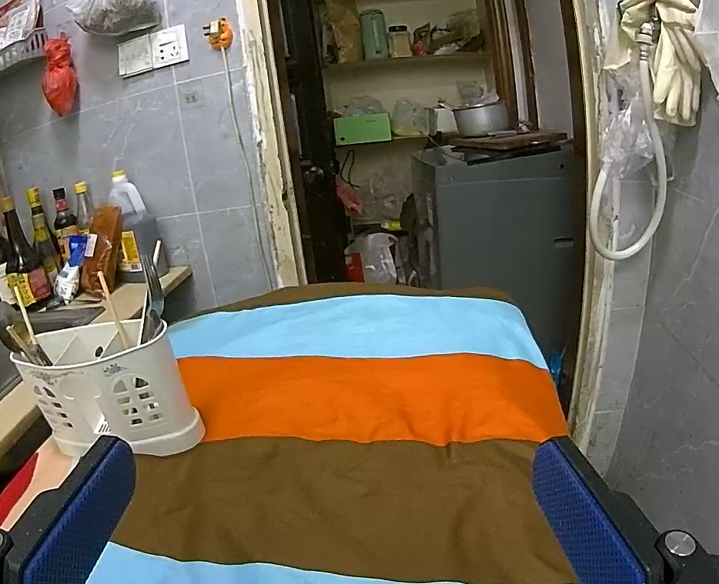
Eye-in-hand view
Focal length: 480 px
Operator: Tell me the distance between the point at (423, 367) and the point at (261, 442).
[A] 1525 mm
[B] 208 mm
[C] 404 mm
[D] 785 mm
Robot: B
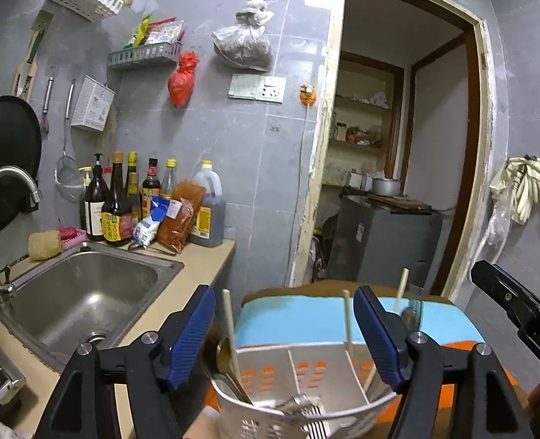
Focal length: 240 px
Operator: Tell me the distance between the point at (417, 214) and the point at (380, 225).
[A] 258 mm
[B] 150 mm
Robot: A
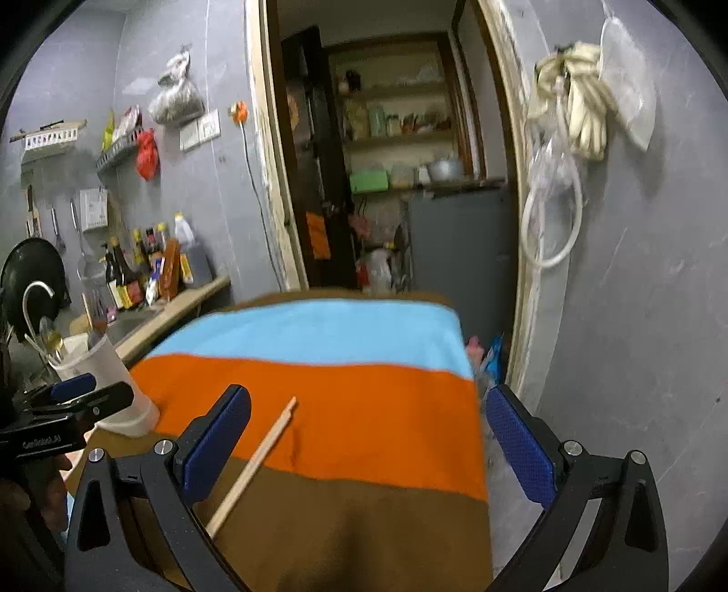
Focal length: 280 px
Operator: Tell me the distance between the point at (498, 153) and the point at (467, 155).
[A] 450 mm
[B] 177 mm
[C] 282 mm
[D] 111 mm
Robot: A
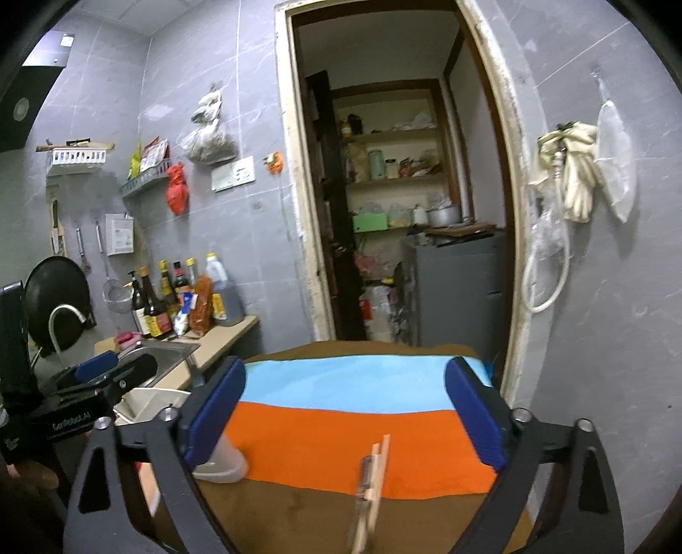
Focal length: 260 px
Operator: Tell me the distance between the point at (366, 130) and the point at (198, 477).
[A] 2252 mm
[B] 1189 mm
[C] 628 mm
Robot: A
